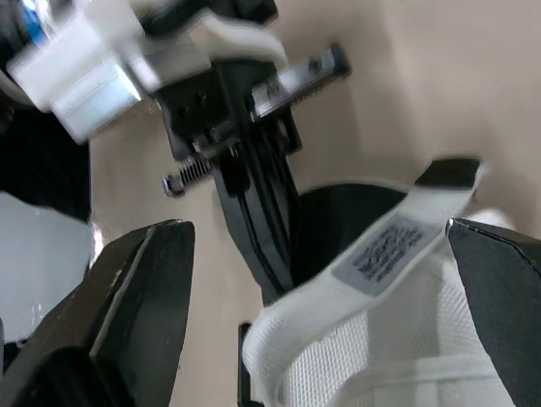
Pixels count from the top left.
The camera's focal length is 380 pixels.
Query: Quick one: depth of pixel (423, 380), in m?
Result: roughly 0.132 metres
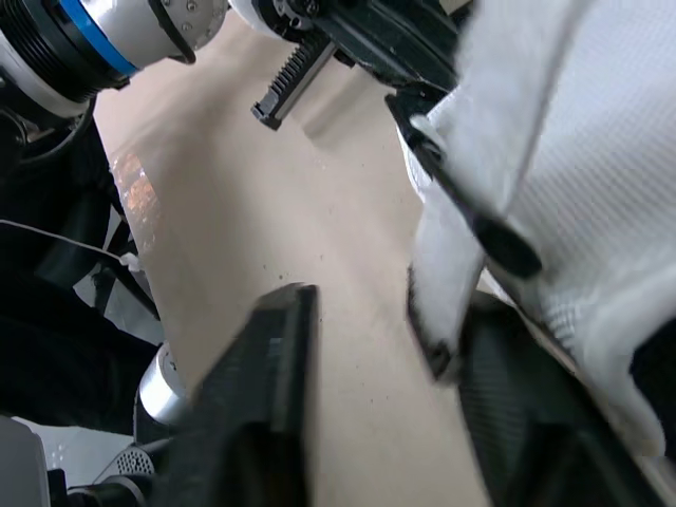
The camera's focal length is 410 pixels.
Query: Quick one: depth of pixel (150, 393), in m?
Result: roughly 0.371 metres
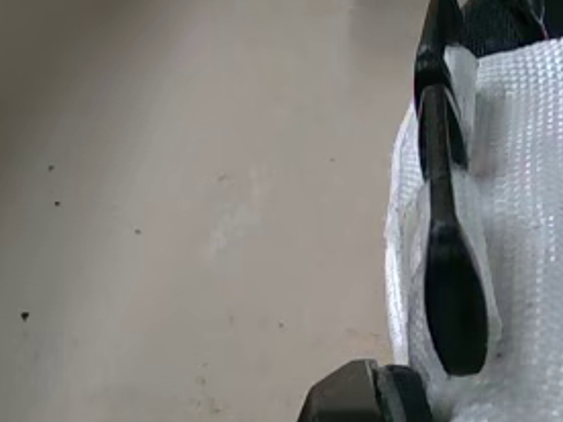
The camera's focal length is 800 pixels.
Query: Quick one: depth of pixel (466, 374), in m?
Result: roughly 0.068 metres
